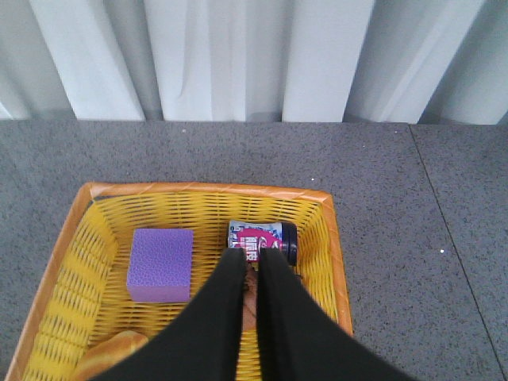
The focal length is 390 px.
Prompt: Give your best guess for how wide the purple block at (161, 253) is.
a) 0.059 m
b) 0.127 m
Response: a)

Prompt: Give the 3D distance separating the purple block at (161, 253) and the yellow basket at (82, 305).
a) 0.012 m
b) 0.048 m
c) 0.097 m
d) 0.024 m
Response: c)

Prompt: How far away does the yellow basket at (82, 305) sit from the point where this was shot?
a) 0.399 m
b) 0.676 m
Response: a)

